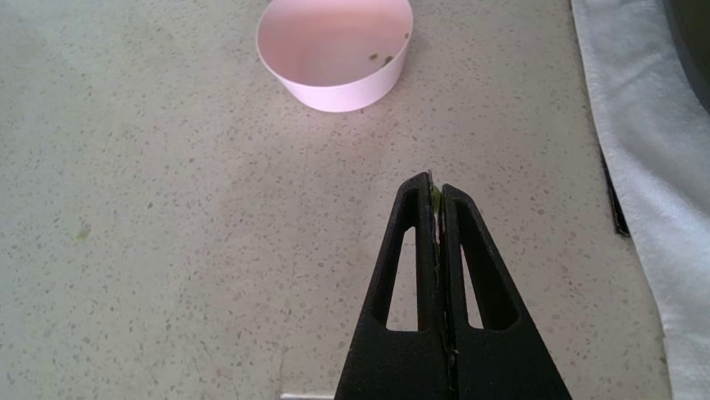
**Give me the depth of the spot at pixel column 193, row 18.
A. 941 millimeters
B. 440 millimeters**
B. 440 millimeters

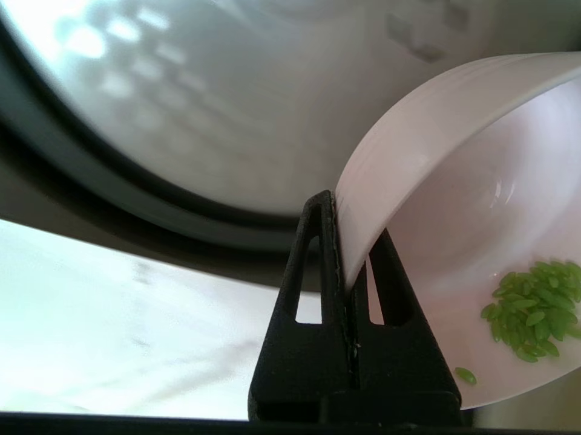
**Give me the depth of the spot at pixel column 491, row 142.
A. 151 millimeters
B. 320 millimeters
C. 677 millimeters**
A. 151 millimeters

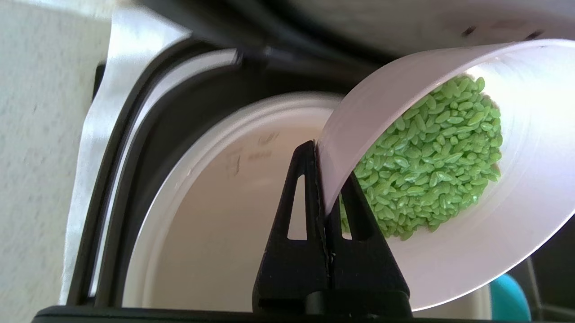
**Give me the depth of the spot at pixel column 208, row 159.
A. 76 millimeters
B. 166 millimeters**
B. 166 millimeters

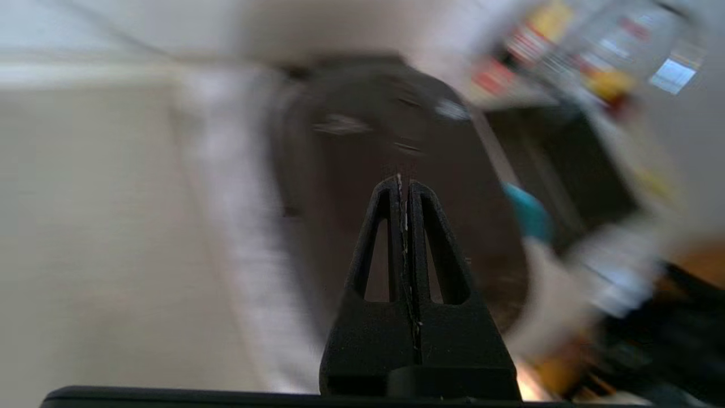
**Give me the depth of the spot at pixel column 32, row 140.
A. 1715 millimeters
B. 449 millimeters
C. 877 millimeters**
B. 449 millimeters

